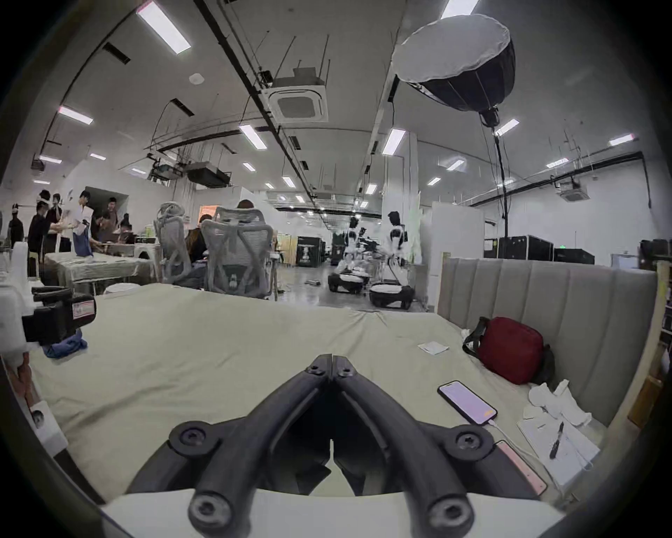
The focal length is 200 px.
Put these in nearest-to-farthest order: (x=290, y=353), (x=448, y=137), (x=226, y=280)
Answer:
(x=290, y=353) < (x=226, y=280) < (x=448, y=137)

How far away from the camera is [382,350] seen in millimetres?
619

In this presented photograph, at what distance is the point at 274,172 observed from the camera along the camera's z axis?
7.02 metres

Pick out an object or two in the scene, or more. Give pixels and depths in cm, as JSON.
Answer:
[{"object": "lit smartphone", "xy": [467, 402], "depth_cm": 32.1}]

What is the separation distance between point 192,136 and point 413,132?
707.7 cm

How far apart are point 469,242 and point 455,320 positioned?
2.54 metres

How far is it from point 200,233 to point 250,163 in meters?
6.33

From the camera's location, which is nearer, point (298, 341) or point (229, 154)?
point (298, 341)

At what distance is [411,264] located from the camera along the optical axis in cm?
339.7

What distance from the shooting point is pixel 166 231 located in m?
1.32

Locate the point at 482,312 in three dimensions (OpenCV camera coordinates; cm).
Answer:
(60.9, 18.1, 67.0)

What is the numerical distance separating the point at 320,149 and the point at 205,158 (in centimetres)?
418.2

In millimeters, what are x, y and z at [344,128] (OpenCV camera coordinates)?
(249, -4325, 5125)

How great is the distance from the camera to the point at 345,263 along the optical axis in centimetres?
400.9

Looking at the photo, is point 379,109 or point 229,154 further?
point 229,154

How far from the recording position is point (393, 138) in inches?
141.45

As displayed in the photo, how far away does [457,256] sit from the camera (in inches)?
111.04

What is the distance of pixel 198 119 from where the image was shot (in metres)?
3.71
